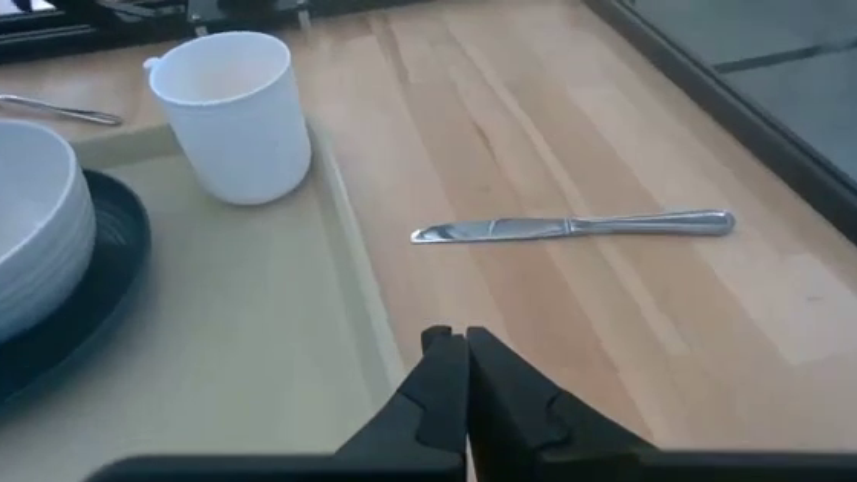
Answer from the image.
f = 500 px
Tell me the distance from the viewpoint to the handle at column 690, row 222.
33.5 centimeters
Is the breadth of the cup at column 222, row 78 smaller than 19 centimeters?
yes
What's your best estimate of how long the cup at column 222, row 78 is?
11.4 centimeters
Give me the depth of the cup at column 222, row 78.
33.7 centimeters
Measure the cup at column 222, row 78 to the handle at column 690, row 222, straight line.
33.5 centimeters
